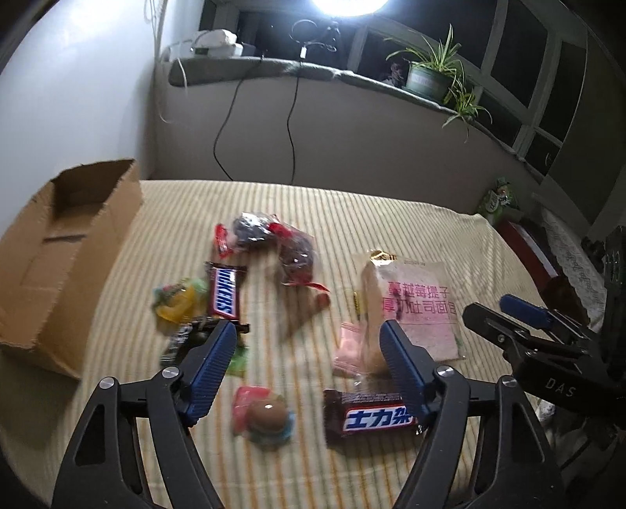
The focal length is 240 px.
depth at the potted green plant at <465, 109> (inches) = 16.4
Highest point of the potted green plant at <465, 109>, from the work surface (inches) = 10.4
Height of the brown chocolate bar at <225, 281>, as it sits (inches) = 0.7
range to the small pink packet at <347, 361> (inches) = 7.0
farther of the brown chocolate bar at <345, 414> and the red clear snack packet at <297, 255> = red clear snack packet
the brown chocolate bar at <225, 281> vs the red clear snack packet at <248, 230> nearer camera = brown chocolate bar
